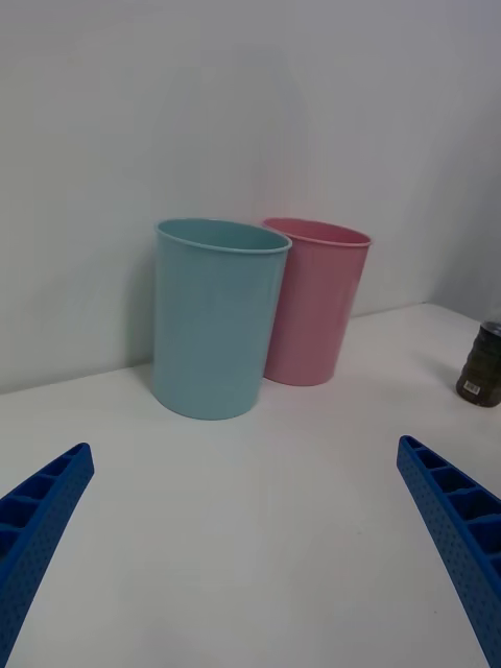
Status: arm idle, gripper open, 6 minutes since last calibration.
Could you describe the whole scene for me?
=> A light blue bin and a pink bin stand side by side on a white surface near a plain pale wall. A small dark container is partly visible at the right edge. Two blue gripper fingers reach in from the lower left and lower right.
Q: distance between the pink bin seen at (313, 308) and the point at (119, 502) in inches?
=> 13.3
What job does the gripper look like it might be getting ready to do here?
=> Possibly picking up or sorting items
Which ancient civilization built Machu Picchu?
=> The Inca
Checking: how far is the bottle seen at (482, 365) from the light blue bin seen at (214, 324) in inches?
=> 16.5
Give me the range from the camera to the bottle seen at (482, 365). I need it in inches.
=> 23.8
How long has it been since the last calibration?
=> It has been 6 minutes since the last calibration.
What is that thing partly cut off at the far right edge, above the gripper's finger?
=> A small dark jar or bottle
